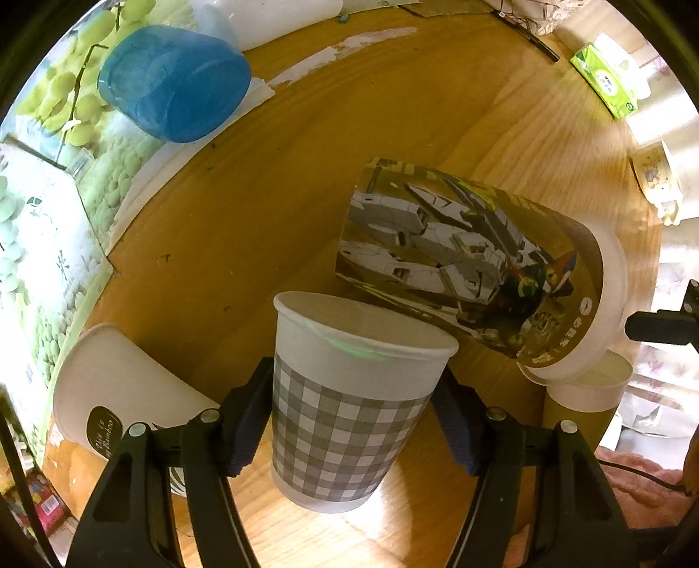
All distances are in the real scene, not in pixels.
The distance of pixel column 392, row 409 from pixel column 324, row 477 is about 4.3 cm.
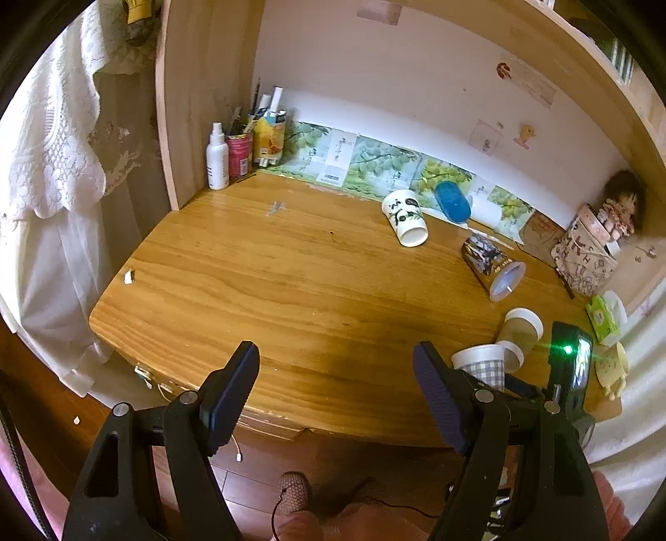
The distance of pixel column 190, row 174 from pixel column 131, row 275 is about 20.7 cm.
